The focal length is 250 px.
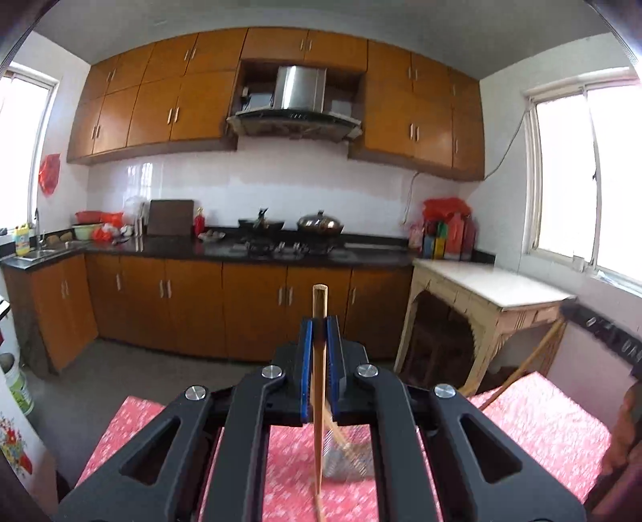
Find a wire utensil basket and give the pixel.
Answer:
(345, 458)

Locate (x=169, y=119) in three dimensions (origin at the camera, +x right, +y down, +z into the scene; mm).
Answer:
(-1019, -958, 1241)

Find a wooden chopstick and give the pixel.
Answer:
(319, 402)

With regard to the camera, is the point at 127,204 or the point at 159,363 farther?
the point at 127,204

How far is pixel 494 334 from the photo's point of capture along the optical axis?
728 millimetres

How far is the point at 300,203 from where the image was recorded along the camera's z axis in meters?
1.856

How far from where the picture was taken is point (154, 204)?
64.19 inches

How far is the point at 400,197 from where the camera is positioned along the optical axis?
1.960 metres

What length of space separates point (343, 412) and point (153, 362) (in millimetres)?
1767

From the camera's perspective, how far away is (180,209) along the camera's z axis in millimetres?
1673

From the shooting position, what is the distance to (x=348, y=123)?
4.485 ft

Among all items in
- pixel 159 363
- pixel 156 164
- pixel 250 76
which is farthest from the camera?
pixel 156 164

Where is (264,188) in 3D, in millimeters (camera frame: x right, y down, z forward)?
(-422, -546, 1795)

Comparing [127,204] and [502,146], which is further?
[127,204]

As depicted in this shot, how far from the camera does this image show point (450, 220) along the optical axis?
67.78 inches

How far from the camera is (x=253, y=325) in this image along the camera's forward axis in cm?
142.7

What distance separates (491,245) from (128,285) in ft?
8.650

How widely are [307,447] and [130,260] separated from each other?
4.863ft

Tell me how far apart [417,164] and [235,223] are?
1471 mm
